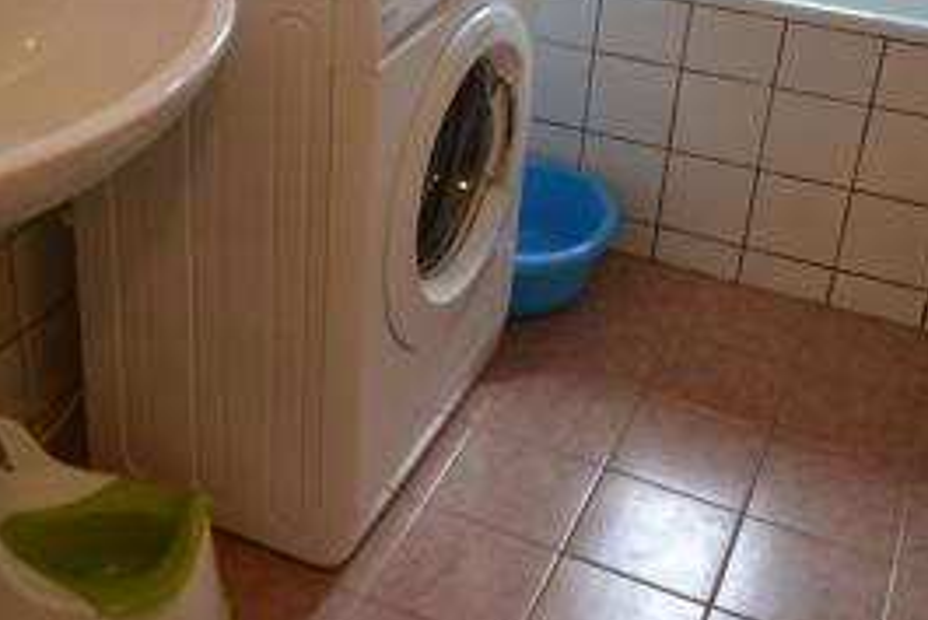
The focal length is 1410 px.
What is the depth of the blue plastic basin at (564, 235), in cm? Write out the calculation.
Opposite edges: (558, 159), (541, 314)
Physical size ~ 28.3 cm
Size in pixels = sqrt((558 - 541)**2 + (314 - 159)**2) = 156 px
Depth = focal length * physical size / size in pixels = 1410 * 28.3 / 156 = 255.8 cm
